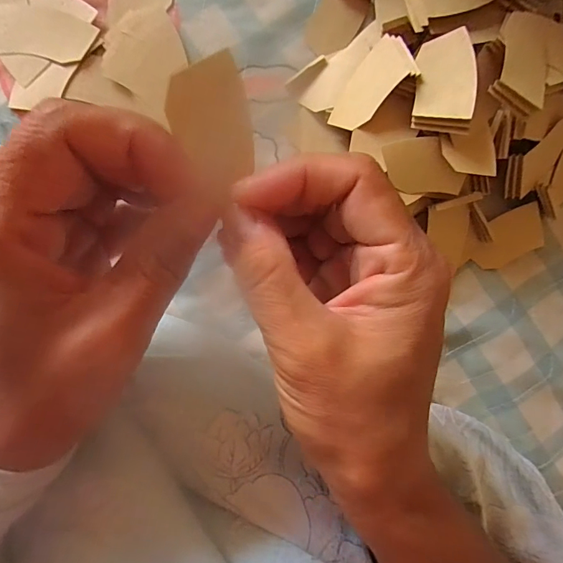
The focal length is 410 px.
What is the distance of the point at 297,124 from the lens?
222 millimetres

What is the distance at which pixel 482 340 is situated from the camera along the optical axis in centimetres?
23.4

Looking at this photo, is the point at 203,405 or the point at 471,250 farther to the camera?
the point at 471,250

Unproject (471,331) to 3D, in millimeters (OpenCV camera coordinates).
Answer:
(109, 29, 234)

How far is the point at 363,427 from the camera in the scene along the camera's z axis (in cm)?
12.7

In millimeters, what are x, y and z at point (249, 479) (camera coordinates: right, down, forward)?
(-14, 89, 183)

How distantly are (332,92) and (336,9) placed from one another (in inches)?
2.06

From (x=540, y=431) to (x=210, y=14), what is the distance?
299 millimetres

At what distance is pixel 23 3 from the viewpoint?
216mm

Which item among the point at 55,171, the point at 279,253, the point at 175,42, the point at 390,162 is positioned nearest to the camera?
the point at 55,171

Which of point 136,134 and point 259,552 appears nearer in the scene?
point 136,134

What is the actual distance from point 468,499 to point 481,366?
2.82 inches

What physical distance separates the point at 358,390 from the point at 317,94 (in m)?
0.163

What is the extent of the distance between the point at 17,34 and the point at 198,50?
95 mm

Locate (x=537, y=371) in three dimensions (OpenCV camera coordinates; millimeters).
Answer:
(147, 52, 234)

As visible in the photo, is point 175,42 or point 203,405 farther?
point 175,42

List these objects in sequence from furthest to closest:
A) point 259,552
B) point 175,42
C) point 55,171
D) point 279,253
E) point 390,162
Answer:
1. point 175,42
2. point 390,162
3. point 259,552
4. point 279,253
5. point 55,171

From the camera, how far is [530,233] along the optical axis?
23.2 cm

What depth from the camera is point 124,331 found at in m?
0.127

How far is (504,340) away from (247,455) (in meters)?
0.157

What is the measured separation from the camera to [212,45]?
22.4 cm

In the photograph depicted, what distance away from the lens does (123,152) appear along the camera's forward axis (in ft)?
0.387

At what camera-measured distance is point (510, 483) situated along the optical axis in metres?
0.228
